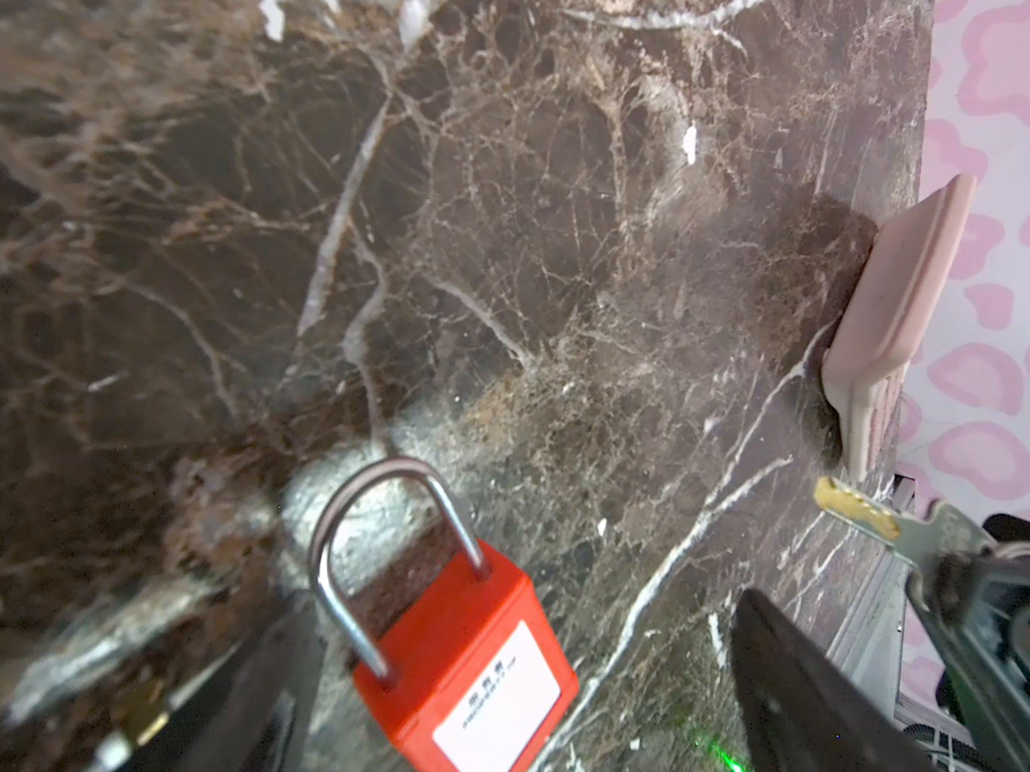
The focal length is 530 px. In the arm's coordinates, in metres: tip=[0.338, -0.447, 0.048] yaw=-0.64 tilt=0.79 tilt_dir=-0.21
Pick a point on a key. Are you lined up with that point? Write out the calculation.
Key: pixel (856, 509)
Where the gripper would land if it went straight down: (410, 538)
Gap right in the image ~ 0.075 m
Gap up in the image ~ 0.005 m
Image right, in the arm's axes = (cos(yaw), sin(yaw)) = (cos(-0.64), sin(-0.64)) = (0.802, -0.597)
Image up, in the arm's axes = (-sin(yaw), cos(yaw)) = (0.597, 0.802)
Move = gap right * image right + gap up * image up = 0.075 * (0.802, -0.597) + 0.005 * (0.597, 0.802) = (0.063, -0.041) m
Goal = tip + move = (0.338, -0.447) + (0.063, -0.041) = (0.401, -0.488) m
Length of the move = sqrt(0.063**2 + (-0.041)**2) = 0.075 m
Lined up (within 0.02 m)? 0.075 >= 0.02, so no
